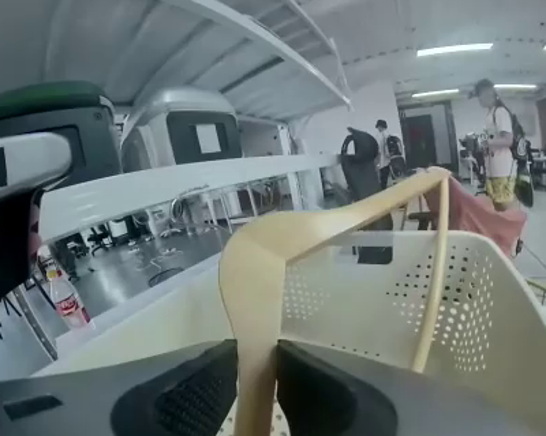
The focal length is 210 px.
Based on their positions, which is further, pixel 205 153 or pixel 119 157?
pixel 205 153

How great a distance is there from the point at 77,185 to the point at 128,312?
62.3 centimetres

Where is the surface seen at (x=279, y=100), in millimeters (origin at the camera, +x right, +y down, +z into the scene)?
(41, -695, 1145)

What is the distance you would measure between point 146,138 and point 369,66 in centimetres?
438.4

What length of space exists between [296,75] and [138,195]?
2.947ft

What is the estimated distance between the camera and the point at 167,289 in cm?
74.6

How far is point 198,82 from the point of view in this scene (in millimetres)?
749

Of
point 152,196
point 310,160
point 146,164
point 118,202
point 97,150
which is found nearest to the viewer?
point 118,202

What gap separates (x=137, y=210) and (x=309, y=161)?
1.845 ft

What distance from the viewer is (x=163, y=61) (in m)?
0.538

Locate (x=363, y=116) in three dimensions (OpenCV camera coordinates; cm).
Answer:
(207.1, -234.9, 436.8)

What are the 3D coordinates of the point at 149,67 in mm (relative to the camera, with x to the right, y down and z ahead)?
(-389, -503, 537)

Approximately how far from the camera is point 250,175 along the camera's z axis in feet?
1.393

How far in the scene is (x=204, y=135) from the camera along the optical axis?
0.515 meters

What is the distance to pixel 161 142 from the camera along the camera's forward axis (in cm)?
43.2

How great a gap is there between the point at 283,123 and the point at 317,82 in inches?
31.85

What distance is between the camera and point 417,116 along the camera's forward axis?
4586mm

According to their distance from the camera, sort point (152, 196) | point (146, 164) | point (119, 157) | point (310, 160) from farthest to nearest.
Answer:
point (310, 160), point (146, 164), point (119, 157), point (152, 196)

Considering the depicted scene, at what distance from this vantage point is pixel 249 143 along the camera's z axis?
14.932 feet

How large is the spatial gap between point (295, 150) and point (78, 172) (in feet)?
5.613

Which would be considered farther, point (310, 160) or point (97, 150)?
point (310, 160)

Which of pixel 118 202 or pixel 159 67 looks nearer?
pixel 118 202

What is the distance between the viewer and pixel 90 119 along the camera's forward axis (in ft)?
0.883
